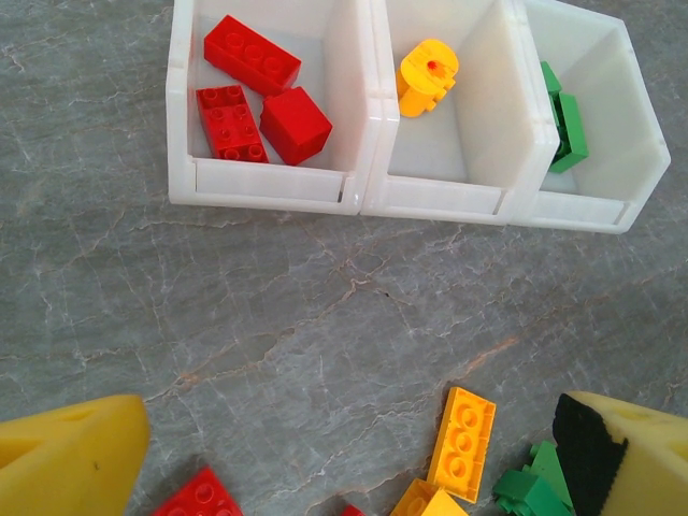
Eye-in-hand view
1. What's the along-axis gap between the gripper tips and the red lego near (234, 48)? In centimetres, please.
About 26.6 centimetres along the axis.
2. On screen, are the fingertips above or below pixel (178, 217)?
In the picture, the fingertips are below pixel (178, 217).
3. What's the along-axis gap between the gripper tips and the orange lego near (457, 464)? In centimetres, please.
About 11.6 centimetres along the axis.
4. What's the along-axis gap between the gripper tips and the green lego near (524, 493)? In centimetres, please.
About 10.2 centimetres along the axis.
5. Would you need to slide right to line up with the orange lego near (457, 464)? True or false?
True.
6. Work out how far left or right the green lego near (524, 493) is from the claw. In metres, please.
Looks like 0.112 metres right.
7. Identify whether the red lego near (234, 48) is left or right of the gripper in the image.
Pretty sure it's left.
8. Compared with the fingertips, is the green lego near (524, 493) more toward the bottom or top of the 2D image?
The green lego near (524, 493) is closer to the bottom edge than the fingertips.
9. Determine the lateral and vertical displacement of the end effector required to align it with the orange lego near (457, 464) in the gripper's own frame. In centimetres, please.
It's 7.3 centimetres right and 16.3 centimetres down.
